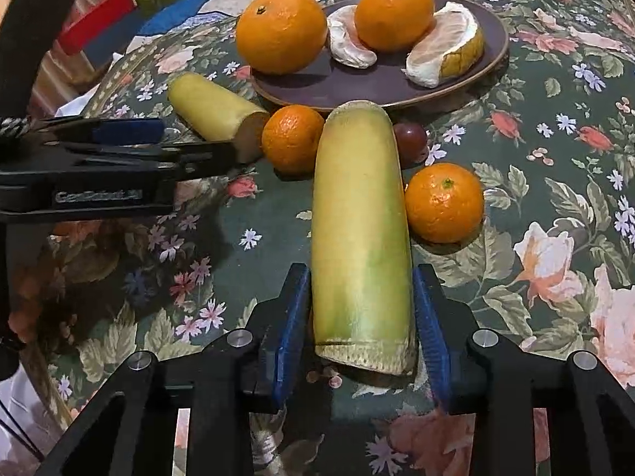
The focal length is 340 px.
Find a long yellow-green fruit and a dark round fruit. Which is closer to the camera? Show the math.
Long yellow-green fruit: pixel (361, 245), depth ≈ 10.9 cm
Dark round fruit: pixel (409, 134), depth ≈ 16.0 cm
Compare the depths: 10.9 < 16.0
Answer: long yellow-green fruit
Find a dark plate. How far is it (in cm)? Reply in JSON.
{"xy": [324, 85], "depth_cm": 23.0}
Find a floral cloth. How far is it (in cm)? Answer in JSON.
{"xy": [616, 243], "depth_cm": 12.7}
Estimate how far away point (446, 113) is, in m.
0.183
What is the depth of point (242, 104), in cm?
18.8
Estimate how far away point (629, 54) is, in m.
0.214
